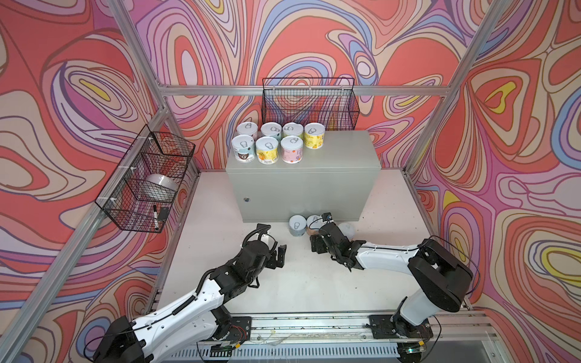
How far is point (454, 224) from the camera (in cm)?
92.8
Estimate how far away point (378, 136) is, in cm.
114.0
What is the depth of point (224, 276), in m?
0.574
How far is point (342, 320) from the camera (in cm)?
77.5
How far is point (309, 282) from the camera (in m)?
0.852
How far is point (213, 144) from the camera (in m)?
1.139
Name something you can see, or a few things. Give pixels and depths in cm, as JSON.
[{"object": "aluminium base rail", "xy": [359, 338], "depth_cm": 73.5}, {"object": "silver tape roll", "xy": [159, 183], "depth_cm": 74.7}]
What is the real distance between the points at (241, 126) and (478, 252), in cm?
97.5
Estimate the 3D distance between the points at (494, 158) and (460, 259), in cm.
41.7
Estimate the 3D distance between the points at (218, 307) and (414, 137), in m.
1.156
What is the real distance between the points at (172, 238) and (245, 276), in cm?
59.9
